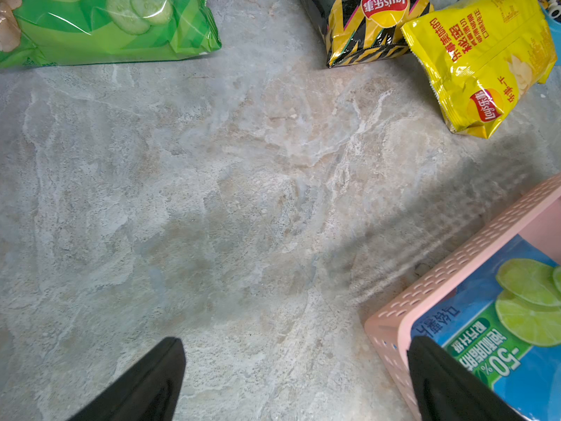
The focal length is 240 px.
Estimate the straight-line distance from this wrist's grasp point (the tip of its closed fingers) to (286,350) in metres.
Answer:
0.127

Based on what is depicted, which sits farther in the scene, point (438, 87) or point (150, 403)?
point (438, 87)

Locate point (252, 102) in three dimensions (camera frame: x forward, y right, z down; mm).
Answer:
(292, -32, -122)

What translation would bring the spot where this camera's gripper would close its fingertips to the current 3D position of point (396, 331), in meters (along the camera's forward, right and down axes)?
(0.060, 0.073, 0.025)

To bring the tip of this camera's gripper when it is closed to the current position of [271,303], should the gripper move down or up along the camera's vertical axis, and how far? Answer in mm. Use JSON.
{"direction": "down", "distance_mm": 28}

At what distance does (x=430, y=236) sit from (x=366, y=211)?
76 millimetres

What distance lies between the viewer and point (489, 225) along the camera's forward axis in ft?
0.818

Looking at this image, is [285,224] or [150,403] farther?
[285,224]

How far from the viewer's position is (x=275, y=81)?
1.005 feet

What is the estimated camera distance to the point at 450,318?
188mm

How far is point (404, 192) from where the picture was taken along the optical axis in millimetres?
268

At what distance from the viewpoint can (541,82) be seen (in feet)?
1.137

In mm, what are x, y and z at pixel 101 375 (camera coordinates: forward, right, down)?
(190, -138, 119)

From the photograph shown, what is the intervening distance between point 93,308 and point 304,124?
267mm

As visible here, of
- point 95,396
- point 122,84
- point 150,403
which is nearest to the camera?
point 150,403

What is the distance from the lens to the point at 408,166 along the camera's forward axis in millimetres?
280

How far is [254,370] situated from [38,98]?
338 millimetres

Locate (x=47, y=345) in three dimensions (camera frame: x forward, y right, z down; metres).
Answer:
(0.194, -0.180, 0.099)

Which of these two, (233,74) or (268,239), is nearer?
(268,239)

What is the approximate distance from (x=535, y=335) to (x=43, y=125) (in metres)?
0.473

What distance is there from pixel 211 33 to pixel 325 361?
0.327 meters

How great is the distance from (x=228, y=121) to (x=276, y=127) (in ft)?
0.180

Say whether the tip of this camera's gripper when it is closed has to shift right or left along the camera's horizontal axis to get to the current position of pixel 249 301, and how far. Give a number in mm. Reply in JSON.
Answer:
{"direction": "left", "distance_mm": 34}

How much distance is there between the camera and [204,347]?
201 millimetres

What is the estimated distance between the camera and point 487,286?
194 millimetres

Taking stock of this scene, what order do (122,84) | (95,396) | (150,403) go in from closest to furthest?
(150,403), (95,396), (122,84)

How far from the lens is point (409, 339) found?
0.492 ft
